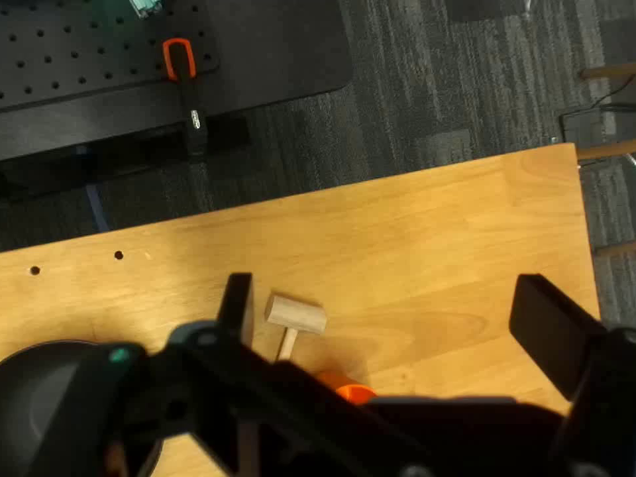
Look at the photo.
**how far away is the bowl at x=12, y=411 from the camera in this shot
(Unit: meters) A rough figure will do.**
0.46 meters.

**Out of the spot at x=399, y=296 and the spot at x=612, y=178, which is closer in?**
The spot at x=399, y=296.

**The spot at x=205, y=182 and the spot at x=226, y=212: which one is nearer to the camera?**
The spot at x=226, y=212.

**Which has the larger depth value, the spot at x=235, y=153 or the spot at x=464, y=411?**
The spot at x=235, y=153.

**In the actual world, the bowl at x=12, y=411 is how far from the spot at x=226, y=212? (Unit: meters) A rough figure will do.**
0.29 meters.

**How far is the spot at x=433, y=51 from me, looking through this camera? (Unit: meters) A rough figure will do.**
1.42 meters.

